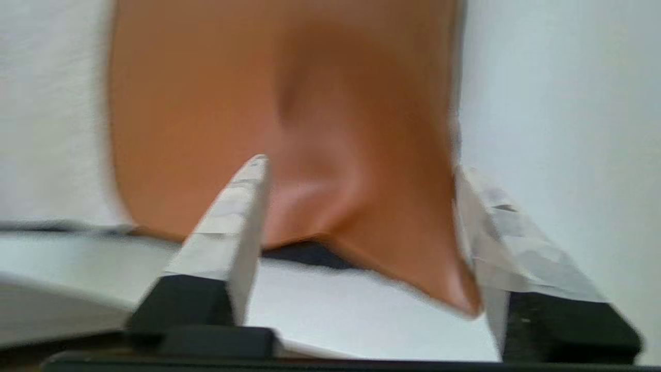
Operator: how far between the surface at (164, 208) and the surface at (496, 15)
Give it in cm. Just the number.
Robot: 24.8
Operator: Please tell me the depth of the surface at (496, 15) as seen from the camera. Give it in cm. Just the number.
Robot: 22.7
Operator: the depth at the surface at (491, 124) in cm? Just the number.
Robot: 20.8
Operator: Distance of the surface at (79, 255) relative to the surface at (491, 124) in cm? Just the number.
Robot: 35.4
Operator: The surface at (83, 255) and the surface at (164, 208): which is further from the camera?
Robot: surface at (83, 255)
Operator: Of the two, the surface at (613, 74) and the surface at (79, 255), which is closest to the camera?
Robot: surface at (613, 74)
Operator: What's the depth to the surface at (520, 53) in cm? Just the number.
Robot: 21.4
